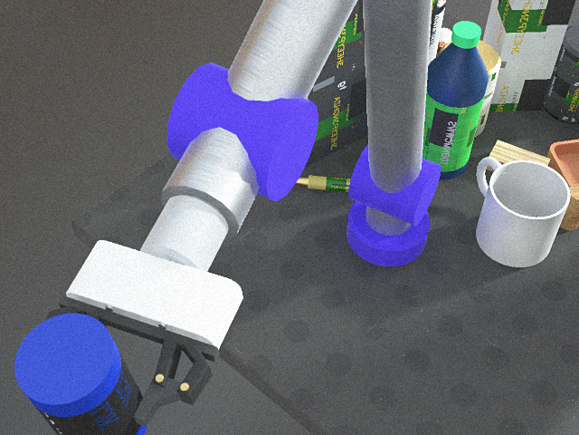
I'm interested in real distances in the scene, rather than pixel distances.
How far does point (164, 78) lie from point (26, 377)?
5.709 feet

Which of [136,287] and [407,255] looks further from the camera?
[407,255]

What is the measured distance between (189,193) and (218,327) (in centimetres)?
8.9

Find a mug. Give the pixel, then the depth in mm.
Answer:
(524,198), 987 mm

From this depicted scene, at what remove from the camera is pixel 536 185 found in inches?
37.98

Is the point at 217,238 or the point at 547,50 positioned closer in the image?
the point at 217,238

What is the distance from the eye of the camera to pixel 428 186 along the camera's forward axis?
2.893 feet

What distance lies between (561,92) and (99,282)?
0.761m

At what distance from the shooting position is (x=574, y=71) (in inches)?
41.08

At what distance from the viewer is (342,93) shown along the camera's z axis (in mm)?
996

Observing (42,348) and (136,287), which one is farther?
(136,287)

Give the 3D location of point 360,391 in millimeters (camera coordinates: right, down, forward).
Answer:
(71, 173, 853)

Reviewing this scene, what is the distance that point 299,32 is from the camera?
529mm

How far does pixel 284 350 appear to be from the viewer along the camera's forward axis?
882 mm

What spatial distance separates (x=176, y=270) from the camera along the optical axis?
0.496 m

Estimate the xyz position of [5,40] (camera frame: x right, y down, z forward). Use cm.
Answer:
(-72.1, -45.0, 217.6)

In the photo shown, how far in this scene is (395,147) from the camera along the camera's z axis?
802mm

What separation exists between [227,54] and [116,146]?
404 mm
